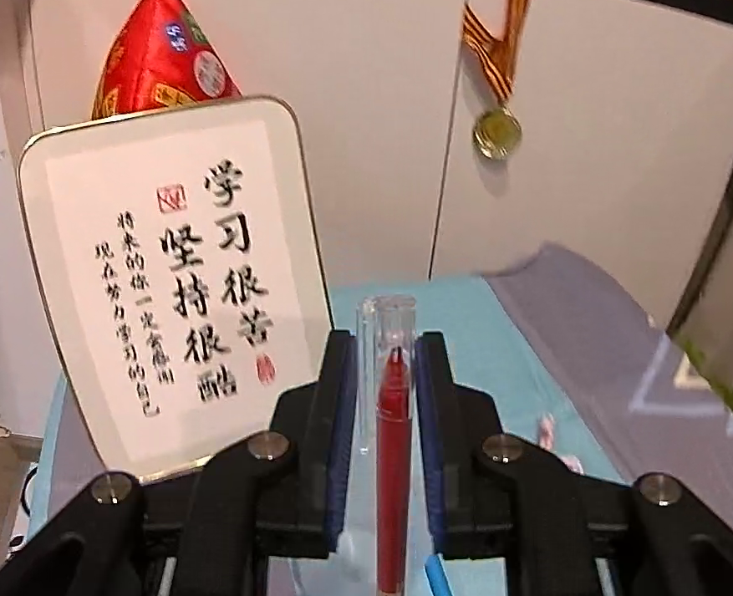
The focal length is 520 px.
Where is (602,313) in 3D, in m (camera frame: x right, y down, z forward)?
(0.248, 0.022, 0.504)

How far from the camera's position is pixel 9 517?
28.89 inches

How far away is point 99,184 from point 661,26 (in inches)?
27.16

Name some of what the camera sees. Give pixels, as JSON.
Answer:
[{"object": "red pen", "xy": [390, 476]}]

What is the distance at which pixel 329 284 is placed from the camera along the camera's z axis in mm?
728

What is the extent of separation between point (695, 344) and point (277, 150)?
1.001 metres

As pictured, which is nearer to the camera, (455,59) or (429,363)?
(429,363)

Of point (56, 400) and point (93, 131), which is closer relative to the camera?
point (93, 131)

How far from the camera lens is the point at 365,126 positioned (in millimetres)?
589

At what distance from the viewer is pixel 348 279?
72.8cm

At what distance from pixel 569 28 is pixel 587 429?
47.1 centimetres

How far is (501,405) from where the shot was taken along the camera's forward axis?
1.339 feet

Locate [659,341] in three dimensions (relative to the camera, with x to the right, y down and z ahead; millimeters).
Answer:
(300, 54, 467)

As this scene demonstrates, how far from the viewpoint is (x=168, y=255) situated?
0.310 metres

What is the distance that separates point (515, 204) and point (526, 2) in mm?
282

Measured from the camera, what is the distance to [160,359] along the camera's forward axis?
1.048 ft

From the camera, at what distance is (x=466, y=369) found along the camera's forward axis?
0.440m

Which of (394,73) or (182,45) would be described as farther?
(394,73)
